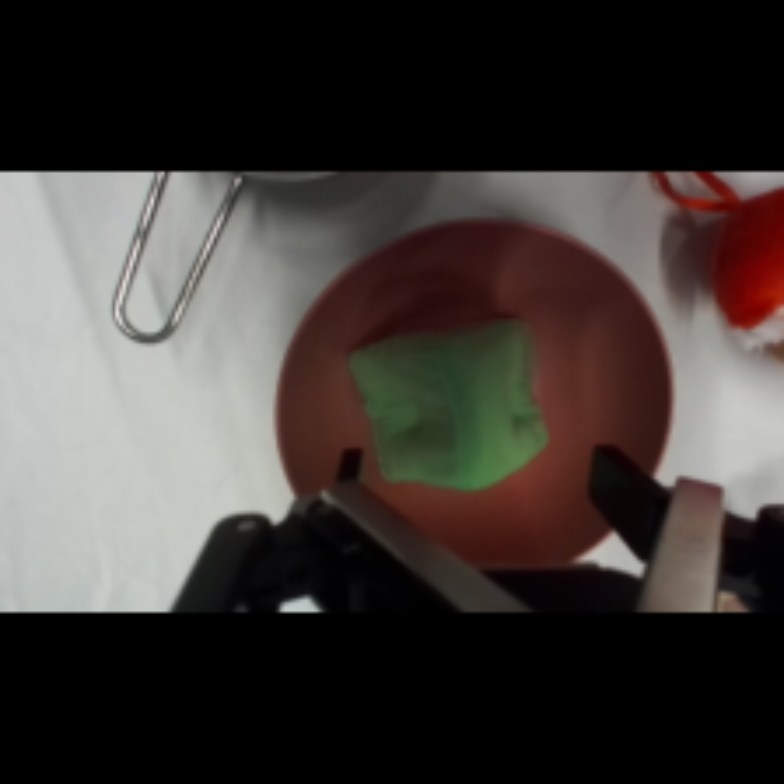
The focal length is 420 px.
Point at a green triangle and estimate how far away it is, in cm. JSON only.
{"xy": [453, 407], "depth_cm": 20.5}
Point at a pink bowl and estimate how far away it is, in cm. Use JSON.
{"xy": [603, 323], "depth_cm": 19.5}
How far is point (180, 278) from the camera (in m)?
0.223
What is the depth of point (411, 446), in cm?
21.6
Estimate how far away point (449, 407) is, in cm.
20.6
